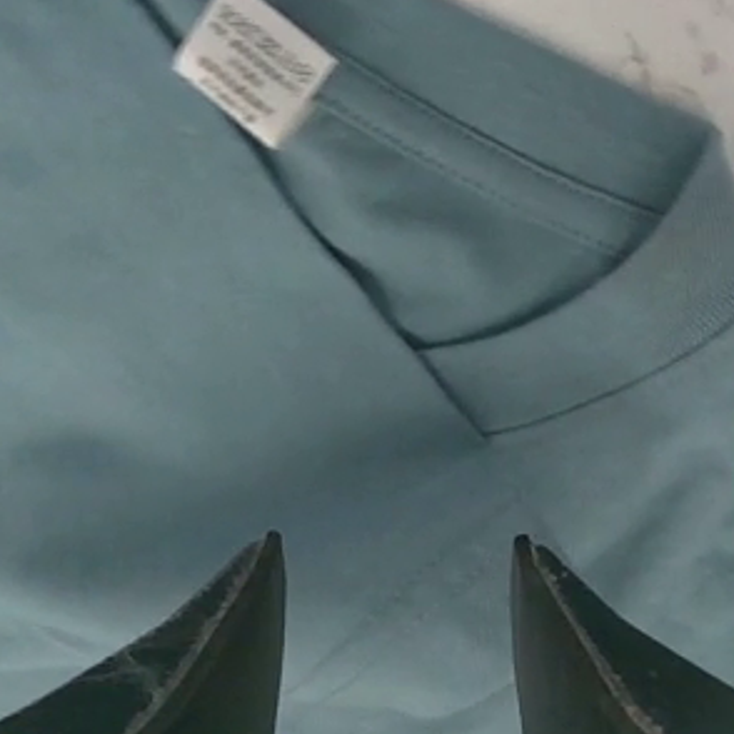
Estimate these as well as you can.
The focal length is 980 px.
[request] How wide is the white label near column 248, row 58 from the gripper's point of view? Reply in plain English.
[reply] Looks like 1.0in.
[request] what depth is the white label near column 248, row 58 at
Reply in plain English.
[reply] Roughly 7.1in from the viewpoint.
